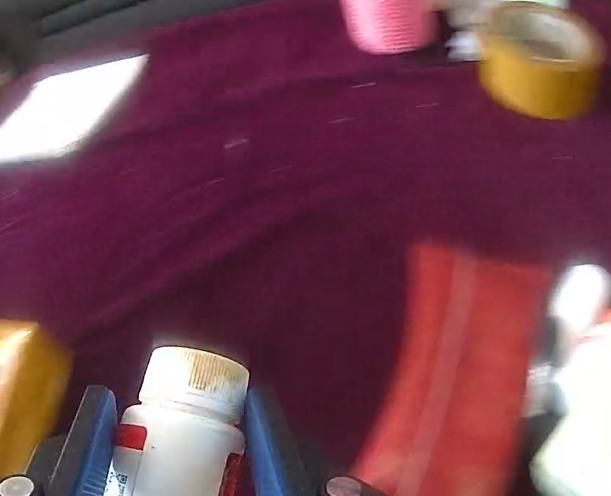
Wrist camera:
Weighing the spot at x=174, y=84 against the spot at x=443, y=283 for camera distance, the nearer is the spot at x=443, y=283.
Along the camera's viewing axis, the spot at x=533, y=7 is 0.34 metres out.
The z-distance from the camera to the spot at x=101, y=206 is 0.36 metres.
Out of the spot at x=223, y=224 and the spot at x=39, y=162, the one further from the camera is the spot at x=39, y=162.
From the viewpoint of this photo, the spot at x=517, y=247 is 0.27 metres away.
